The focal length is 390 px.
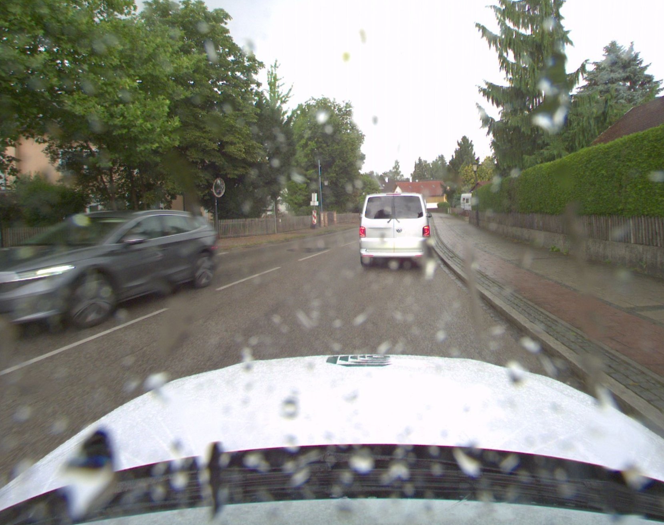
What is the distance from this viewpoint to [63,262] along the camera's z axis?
573cm

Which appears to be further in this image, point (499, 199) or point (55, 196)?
point (55, 196)

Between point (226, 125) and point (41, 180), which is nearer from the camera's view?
point (226, 125)

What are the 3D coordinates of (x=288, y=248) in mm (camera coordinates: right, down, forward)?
(-1745, -617, 16008)

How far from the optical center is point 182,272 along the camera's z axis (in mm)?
7524

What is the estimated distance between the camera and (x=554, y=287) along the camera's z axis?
6.40m

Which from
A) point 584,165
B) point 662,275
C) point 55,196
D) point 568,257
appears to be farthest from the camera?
point 55,196

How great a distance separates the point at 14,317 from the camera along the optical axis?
18.7 feet

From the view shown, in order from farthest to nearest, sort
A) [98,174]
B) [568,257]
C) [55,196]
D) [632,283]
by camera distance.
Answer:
[55,196], [98,174], [568,257], [632,283]

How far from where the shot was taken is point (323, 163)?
130ft

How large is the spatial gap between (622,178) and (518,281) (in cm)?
312

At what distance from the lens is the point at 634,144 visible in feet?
22.8

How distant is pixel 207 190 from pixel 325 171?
22.7m

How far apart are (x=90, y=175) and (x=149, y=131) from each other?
8.01m

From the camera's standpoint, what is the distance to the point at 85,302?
5724 millimetres

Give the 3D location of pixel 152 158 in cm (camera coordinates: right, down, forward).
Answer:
(-693, -400, 1502)

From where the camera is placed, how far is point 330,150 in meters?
38.8

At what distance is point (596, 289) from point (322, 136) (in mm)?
36798

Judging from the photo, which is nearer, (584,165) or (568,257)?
(584,165)

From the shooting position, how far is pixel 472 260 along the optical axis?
10.0m

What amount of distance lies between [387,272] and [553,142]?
1003cm

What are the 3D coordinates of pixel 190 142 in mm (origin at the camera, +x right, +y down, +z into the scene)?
(-6138, -5127, 16633)

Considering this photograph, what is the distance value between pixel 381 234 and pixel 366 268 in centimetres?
95
